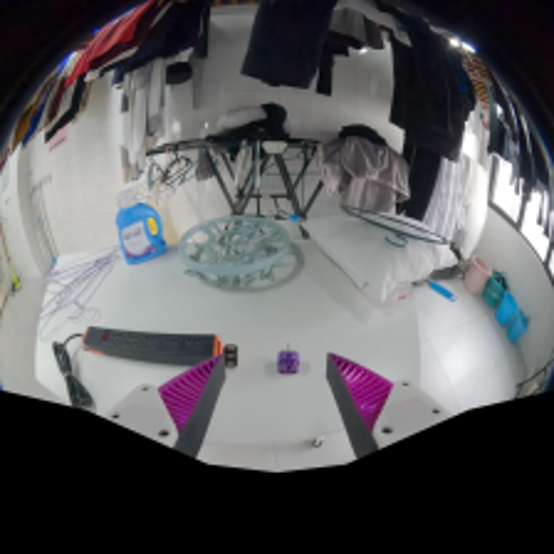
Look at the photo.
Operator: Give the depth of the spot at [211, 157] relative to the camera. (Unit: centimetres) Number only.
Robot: 100.0
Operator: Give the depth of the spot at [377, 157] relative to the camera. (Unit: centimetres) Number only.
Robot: 96.2
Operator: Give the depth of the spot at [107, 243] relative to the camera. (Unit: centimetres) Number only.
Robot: 163.2
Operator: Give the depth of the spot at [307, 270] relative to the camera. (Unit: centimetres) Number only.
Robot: 61.2
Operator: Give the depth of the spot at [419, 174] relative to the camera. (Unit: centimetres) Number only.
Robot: 104.6
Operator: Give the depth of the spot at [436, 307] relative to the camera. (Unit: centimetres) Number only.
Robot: 163.8
